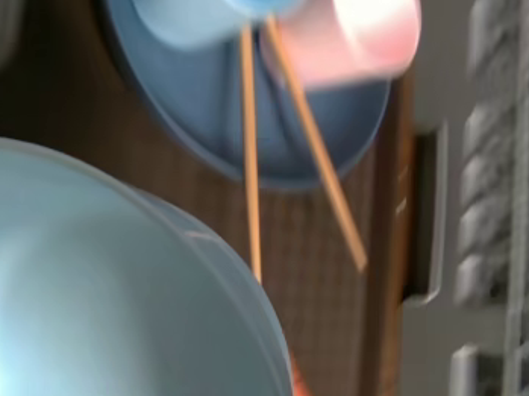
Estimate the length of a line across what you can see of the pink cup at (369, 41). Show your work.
Physical size ≈ 8.4 cm
Edges: (282, 41), (417, 41)
Size in pixels = 417 − 282 = 135 px
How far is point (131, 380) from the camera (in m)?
0.126
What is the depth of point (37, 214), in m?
0.119
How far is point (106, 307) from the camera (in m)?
0.124
